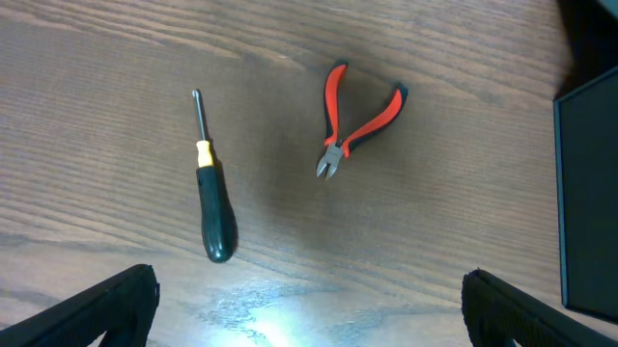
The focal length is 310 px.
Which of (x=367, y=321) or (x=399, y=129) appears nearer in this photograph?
(x=367, y=321)

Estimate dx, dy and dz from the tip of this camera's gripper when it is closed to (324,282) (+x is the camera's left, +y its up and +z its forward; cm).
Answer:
(-1.2, -5.4, 15.7)

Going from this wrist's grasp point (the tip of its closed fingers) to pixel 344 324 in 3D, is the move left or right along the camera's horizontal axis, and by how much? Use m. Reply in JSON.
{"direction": "right", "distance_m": 0.027}

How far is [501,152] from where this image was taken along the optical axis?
0.28 metres

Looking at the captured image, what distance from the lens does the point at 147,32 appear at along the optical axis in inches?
11.65

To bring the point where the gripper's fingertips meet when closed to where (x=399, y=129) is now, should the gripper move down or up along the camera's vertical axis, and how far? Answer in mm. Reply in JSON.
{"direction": "up", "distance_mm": 73}

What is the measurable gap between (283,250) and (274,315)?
0.168 feet

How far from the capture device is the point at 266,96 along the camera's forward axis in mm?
284

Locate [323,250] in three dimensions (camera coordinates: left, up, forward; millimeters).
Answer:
(-10, -62, 258)

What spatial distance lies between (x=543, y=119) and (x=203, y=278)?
32.7 centimetres

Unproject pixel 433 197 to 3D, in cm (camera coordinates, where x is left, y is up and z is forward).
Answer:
(-10.4, -2.0, 26.7)

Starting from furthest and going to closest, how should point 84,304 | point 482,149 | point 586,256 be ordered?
1. point 482,149
2. point 586,256
3. point 84,304

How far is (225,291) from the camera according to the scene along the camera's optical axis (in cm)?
25.1

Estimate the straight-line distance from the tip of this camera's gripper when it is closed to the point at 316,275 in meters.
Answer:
0.17

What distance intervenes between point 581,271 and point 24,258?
43.8 centimetres

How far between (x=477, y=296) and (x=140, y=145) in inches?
10.92

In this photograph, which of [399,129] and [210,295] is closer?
[210,295]

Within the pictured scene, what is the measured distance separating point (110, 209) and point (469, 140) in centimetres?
31.6

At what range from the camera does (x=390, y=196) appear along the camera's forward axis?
10.50 inches

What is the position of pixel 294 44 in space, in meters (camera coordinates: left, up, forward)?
(0.015, 0.122, 0.294)

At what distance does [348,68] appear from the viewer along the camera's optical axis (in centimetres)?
29.0

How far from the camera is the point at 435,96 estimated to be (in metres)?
0.28

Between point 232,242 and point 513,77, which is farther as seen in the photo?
point 513,77

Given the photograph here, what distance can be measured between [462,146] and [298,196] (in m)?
0.15

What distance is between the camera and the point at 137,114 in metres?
0.28

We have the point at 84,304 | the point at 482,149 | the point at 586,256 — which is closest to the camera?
the point at 84,304

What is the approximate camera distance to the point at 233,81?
11.27 inches
